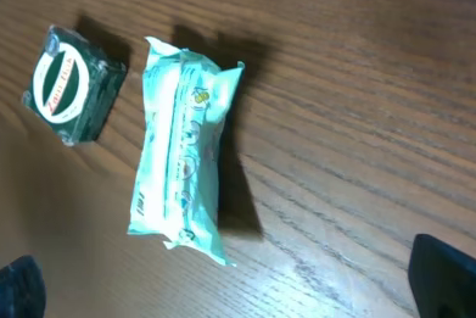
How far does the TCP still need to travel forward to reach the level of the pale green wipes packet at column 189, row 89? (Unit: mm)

Roughly 119 millimeters ahead of the tips.

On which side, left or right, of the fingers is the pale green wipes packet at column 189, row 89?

For the pale green wipes packet at column 189, row 89, it's left.

